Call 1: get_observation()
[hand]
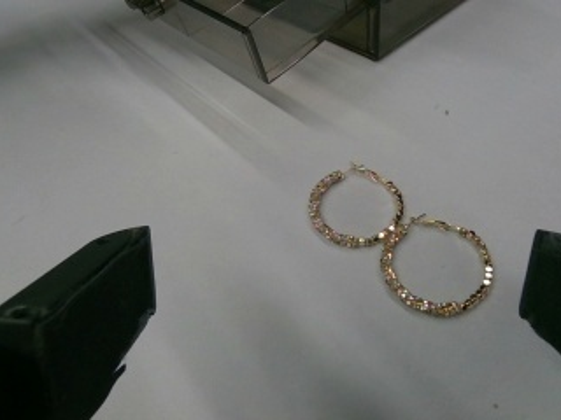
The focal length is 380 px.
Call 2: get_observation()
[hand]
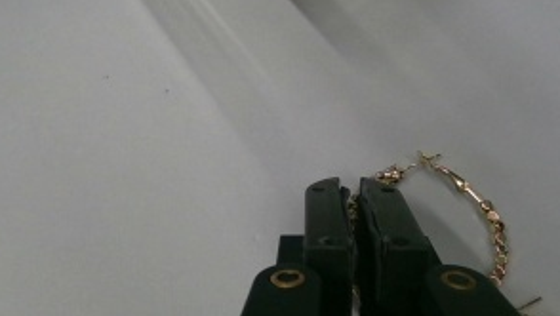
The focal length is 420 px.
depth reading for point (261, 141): 4.8 in
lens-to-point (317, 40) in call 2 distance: 5.1 in
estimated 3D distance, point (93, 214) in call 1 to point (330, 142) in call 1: 5.1 in
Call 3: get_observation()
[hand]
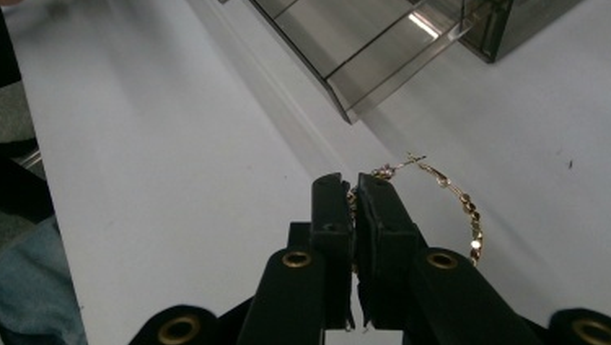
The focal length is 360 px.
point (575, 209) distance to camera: 5.5 in
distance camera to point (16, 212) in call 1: 8.5 in
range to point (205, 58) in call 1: 10.8 in
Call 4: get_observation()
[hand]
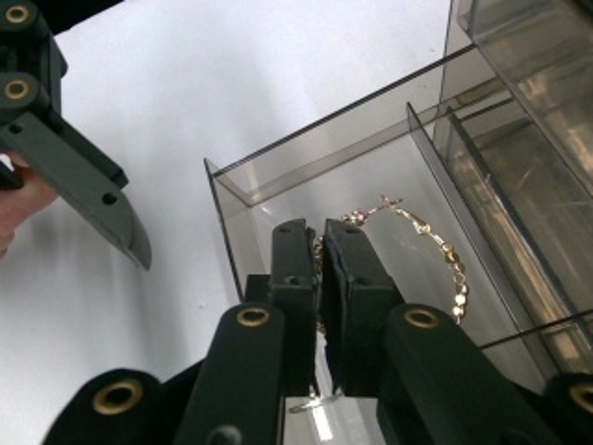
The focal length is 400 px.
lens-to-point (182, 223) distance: 7.7 in
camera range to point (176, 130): 8.7 in
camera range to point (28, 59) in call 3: 11.6 in
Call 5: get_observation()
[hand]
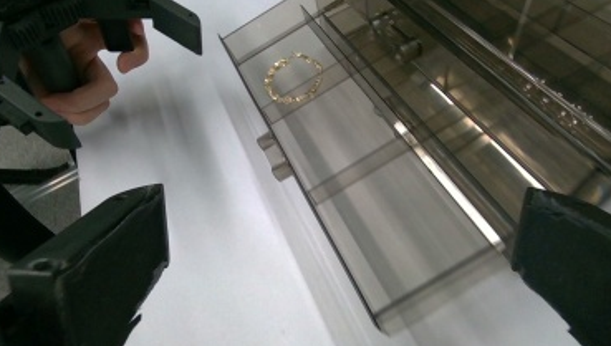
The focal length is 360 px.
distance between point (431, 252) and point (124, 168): 9.9 in
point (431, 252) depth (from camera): 8.3 in
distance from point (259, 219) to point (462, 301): 5.3 in
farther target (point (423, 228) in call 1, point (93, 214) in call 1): point (93, 214) in call 1
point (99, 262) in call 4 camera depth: 7.9 in
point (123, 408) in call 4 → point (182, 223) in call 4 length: 5.9 in
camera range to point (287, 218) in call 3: 6.9 in
